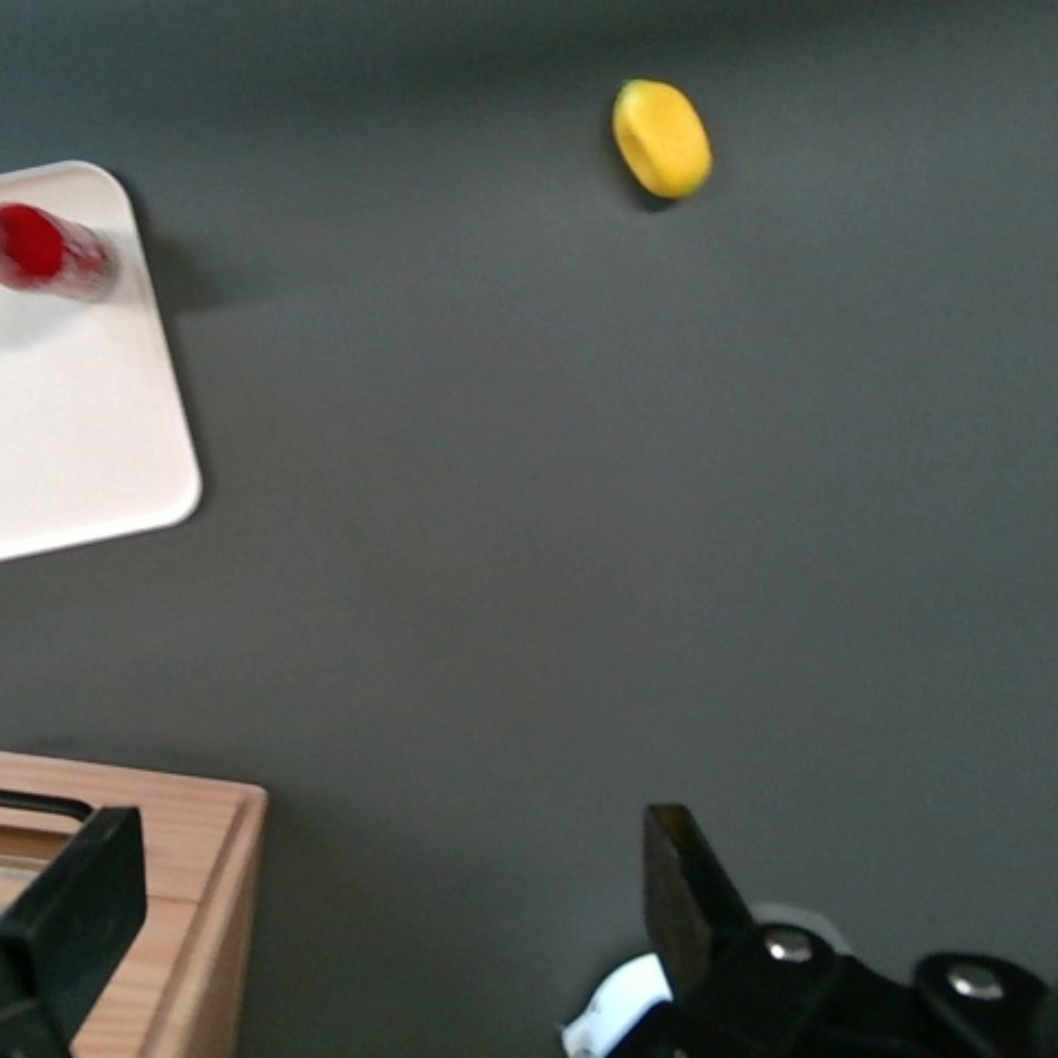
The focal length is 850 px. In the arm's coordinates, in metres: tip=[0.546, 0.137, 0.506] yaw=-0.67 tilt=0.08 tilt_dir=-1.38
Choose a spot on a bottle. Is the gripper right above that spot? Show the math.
Bottle: pixel (27, 247)
Where the gripper would land: (385, 481)
Gap right in the image ≈ -0.196 m
Gap up in the image ≈ 0.155 m
Image right, in the arm's axes = (cos(yaw), sin(yaw)) = (cos(-0.67), sin(-0.67)) = (0.784, -0.621)
Image up, in the arm's axes = (-sin(yaw), cos(yaw)) = (0.621, 0.784)
Move = gap right × image right + gap up × image up = -0.196 × (0.784, -0.621) + 0.155 × (0.621, 0.784) = (-0.057, 0.243) m
New position = tip + move = (0.546, 0.137) + (-0.057, 0.243) = (0.489, 0.380) m
Distance to move = √((-0.057)² + 0.243²) = 0.250 m
Lined up (within 0.02 m)? 0.250 ≥ 0.02, so no
